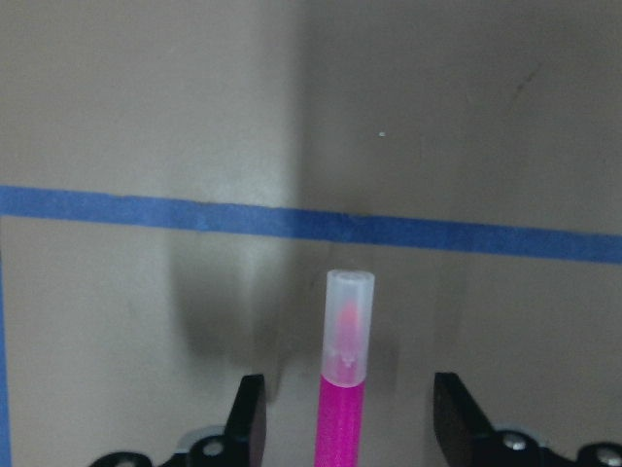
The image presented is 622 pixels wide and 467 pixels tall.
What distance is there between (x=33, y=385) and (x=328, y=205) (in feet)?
0.42

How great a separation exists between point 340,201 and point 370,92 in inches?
1.42

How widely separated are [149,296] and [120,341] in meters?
0.02

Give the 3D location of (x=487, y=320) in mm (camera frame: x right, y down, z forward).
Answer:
(60, 32, 163)

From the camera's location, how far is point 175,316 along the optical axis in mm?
162

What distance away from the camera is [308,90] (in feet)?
0.47

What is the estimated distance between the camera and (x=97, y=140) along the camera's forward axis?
146mm

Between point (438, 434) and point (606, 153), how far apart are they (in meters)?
0.10

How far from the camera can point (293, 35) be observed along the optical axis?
5.45 inches

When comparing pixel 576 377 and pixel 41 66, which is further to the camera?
pixel 576 377

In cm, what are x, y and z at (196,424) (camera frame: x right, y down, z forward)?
(-4.7, 7.3, 17.3)

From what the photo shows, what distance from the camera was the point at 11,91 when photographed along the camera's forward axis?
0.14 meters

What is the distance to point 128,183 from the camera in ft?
0.49

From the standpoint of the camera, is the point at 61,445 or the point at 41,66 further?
the point at 61,445

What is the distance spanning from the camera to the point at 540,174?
0.15 metres

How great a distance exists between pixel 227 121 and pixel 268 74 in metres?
0.02

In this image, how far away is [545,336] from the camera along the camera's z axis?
0.17 meters

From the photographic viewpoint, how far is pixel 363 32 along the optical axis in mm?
139

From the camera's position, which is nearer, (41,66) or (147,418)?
(41,66)

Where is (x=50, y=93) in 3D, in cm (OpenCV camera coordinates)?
(-8.4, -4.3, 14.2)
